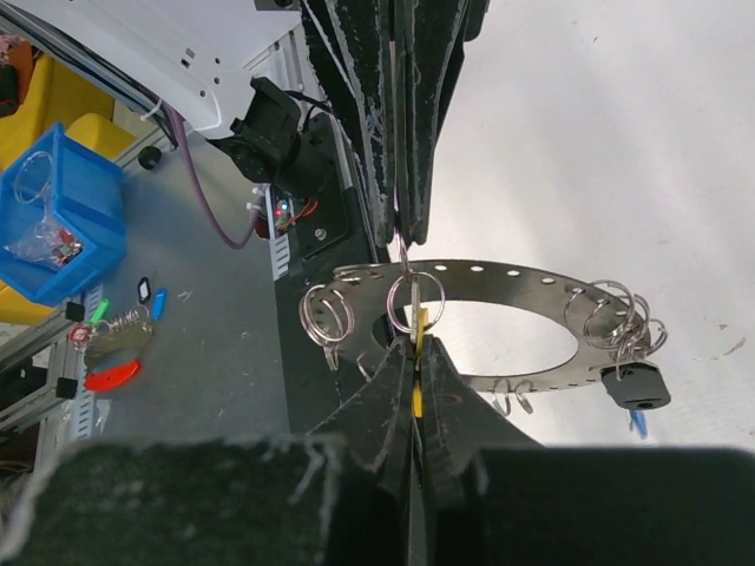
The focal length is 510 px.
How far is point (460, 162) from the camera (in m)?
0.524
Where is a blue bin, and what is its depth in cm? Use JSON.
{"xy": [83, 173], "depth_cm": 78.8}
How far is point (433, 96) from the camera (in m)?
0.131
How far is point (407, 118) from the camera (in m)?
0.133
